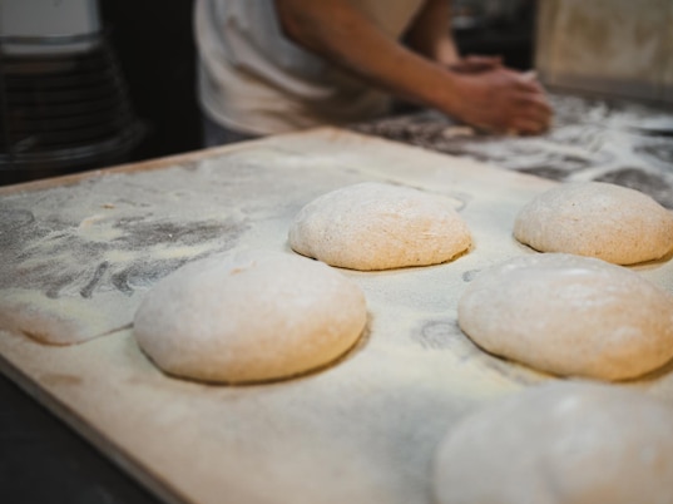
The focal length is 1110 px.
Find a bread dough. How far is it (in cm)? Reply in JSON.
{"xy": [250, 319], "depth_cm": 92.8}
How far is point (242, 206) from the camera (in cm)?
122.3
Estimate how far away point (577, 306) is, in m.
0.935
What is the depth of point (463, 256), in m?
1.116
